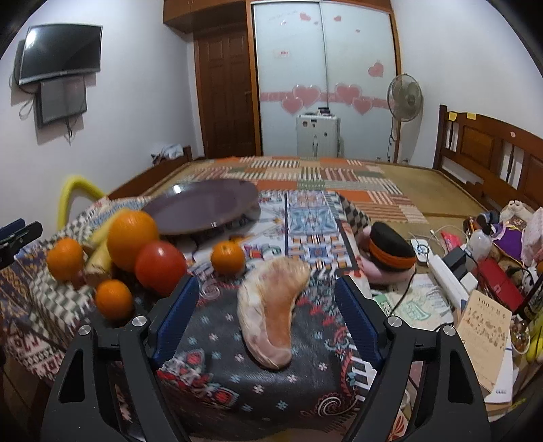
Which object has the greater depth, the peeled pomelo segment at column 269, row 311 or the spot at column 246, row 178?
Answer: spot at column 246, row 178
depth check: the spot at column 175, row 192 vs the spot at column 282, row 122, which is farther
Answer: spot at column 282, row 122
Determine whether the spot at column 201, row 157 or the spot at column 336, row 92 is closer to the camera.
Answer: spot at column 336, row 92
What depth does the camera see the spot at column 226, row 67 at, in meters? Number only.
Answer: 2.16
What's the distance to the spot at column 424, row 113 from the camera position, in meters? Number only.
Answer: 1.22
